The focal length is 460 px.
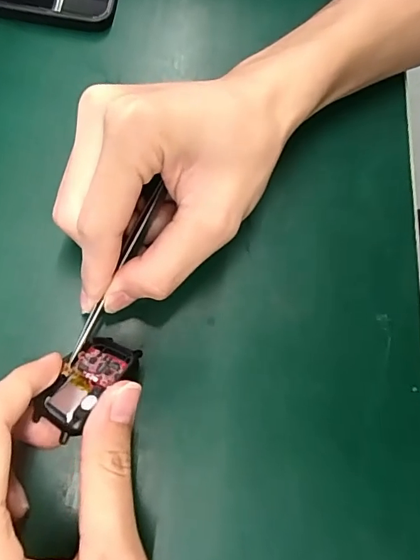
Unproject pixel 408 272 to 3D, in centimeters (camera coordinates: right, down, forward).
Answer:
(10.7, -0.9, 27.9)

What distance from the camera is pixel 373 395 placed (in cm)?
25.2

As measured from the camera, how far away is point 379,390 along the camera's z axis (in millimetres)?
253

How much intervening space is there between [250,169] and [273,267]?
0.215 feet

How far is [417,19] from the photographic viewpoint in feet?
0.853

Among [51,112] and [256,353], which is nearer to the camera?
[256,353]

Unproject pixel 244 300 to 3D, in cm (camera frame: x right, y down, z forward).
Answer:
(1.5, 0.7, 24.9)

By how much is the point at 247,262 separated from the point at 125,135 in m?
0.106

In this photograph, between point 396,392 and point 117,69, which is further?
point 117,69

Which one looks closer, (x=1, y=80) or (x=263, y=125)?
(x=263, y=125)

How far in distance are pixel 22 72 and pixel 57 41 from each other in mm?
31

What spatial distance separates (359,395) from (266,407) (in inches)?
1.84

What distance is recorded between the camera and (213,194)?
198mm

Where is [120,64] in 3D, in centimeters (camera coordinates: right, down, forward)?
(-6.1, -14.4, 28.1)

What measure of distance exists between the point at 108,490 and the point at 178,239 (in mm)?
99

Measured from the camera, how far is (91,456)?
18.2cm

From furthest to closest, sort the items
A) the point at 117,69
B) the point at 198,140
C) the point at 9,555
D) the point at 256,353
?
the point at 117,69
the point at 256,353
the point at 198,140
the point at 9,555

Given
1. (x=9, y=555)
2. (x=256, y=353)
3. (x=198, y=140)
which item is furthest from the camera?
(x=256, y=353)

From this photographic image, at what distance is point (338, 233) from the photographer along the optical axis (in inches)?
10.43

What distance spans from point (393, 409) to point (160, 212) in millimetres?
149

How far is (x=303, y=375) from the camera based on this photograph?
248mm

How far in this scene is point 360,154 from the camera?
0.914ft

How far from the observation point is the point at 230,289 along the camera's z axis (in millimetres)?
249
